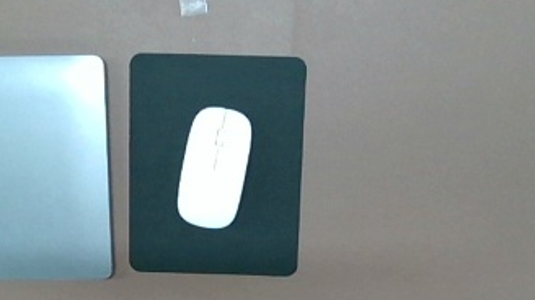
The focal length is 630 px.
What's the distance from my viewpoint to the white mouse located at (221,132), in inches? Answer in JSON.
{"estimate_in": 23.1}
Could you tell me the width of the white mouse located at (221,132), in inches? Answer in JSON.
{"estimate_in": 2.3}
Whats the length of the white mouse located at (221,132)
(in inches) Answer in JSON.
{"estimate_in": 4.4}
